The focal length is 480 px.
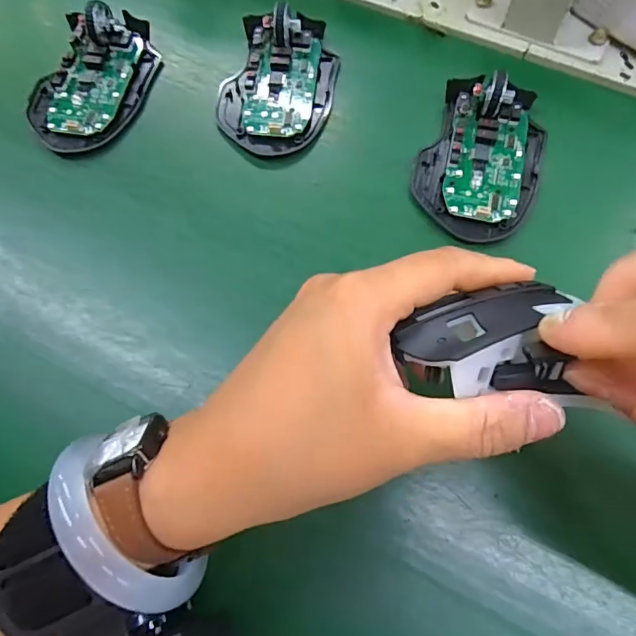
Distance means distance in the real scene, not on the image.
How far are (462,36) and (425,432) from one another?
1.027ft

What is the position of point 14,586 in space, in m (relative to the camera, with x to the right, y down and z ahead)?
(-0.093, 0.083, 0.149)

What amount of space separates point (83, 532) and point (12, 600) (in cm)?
2.9

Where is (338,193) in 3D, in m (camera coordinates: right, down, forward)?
(0.013, -0.078, 0.297)

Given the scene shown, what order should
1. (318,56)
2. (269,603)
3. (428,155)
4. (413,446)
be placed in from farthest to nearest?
1. (318,56)
2. (428,155)
3. (269,603)
4. (413,446)

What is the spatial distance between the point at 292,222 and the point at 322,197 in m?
0.026

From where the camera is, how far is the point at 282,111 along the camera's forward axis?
30.8 cm

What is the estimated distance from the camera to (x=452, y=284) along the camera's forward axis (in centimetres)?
16.8

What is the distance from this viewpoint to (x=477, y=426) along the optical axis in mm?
146

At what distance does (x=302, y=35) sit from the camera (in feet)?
1.071

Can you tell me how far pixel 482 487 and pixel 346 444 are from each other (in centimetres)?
12.2

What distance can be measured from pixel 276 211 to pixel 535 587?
0.236m

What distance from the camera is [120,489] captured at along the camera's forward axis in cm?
14.9

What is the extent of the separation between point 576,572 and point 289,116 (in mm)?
294

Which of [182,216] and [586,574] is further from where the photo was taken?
[182,216]

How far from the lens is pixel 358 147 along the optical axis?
12.28 inches

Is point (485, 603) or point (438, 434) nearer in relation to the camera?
point (438, 434)

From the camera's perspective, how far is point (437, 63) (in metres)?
0.336

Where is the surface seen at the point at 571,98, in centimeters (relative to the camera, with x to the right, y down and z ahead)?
(18.0, -15.6, 33.5)

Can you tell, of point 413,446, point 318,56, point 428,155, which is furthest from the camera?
point 318,56

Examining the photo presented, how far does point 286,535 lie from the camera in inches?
8.54

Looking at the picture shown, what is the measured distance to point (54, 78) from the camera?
12.52 inches

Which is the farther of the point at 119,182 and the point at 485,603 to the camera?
the point at 119,182
